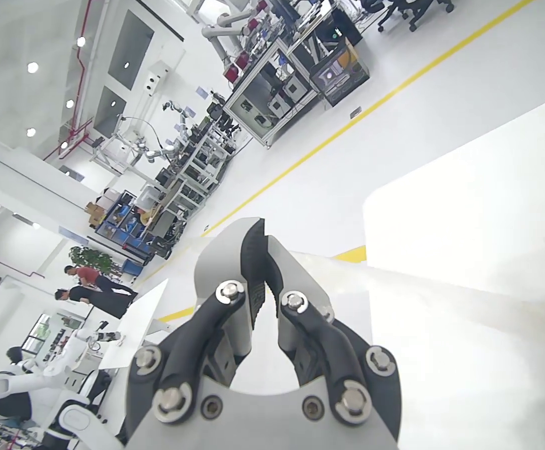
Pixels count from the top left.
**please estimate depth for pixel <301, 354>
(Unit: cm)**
8.3 centimetres

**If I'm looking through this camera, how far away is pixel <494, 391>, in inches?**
10.7 inches

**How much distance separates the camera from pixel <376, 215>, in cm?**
58.7 centimetres

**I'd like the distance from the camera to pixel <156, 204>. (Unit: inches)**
201.6 inches

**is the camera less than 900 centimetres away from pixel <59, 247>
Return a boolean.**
true

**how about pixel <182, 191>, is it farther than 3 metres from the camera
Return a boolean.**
true

